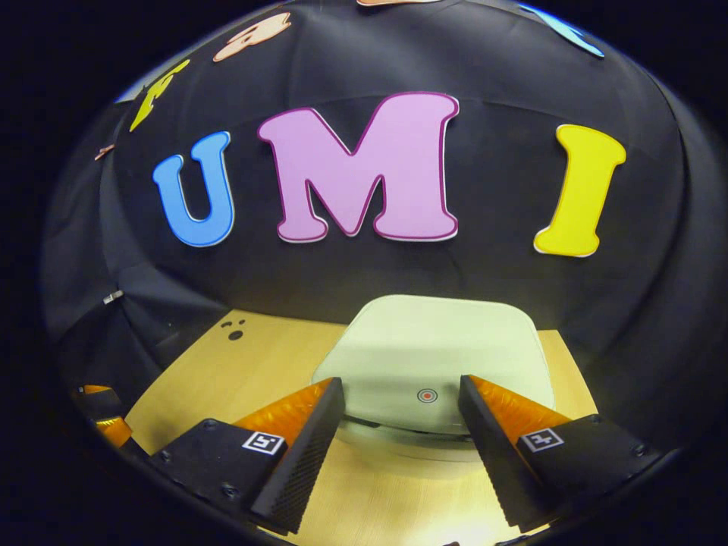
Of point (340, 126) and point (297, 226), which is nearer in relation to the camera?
point (340, 126)

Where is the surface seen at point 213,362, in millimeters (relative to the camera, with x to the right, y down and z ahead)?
(-452, 284, 563)

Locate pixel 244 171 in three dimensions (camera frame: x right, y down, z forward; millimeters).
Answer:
(-248, -231, 407)

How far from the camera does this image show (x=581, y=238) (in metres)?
0.317

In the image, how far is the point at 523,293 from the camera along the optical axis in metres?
0.436

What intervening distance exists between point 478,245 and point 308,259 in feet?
1.134

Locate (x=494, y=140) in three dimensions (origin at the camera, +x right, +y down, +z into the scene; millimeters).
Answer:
(189, -235, 279)

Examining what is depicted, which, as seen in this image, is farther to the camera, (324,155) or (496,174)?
(324,155)

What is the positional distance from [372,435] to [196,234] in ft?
2.057

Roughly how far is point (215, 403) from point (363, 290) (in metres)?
0.492

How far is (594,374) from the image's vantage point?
0.423 meters

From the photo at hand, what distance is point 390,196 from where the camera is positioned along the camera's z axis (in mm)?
380

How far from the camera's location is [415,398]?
154 mm

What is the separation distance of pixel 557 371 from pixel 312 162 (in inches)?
27.87

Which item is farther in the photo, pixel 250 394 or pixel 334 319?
pixel 334 319

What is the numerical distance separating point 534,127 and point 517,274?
321 millimetres

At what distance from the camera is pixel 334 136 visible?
0.337m

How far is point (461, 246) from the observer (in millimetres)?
406

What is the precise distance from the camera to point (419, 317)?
25.8 centimetres

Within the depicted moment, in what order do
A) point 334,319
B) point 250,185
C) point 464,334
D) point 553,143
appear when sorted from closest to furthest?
point 464,334
point 553,143
point 250,185
point 334,319

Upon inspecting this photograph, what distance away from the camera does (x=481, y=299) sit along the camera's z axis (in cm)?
47.4

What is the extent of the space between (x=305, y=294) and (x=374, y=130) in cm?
45.6

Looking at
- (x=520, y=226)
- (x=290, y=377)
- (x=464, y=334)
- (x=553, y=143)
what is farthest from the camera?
(x=290, y=377)
